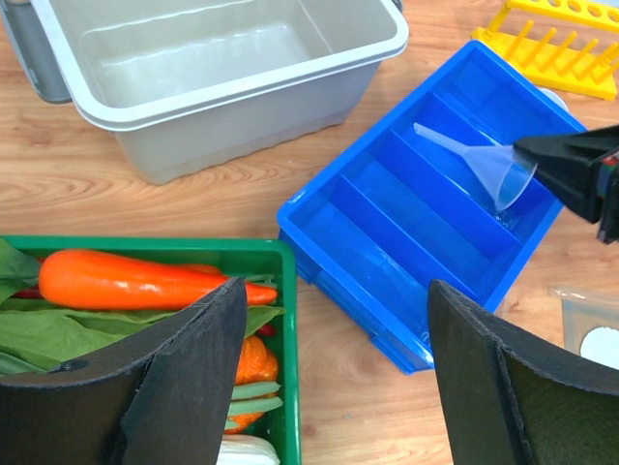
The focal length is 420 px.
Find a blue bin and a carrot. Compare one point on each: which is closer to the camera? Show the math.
Blue bin: at (394, 225), depth ≈ 40.6 cm
Carrot: at (92, 280), depth ≈ 30.7 cm
Compare the depths: 30.7 < 40.6
Closer: carrot
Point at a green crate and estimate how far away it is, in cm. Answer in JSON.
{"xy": [246, 257], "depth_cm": 37.4}
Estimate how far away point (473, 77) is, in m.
0.520
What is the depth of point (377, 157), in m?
0.488
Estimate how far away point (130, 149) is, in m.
0.349
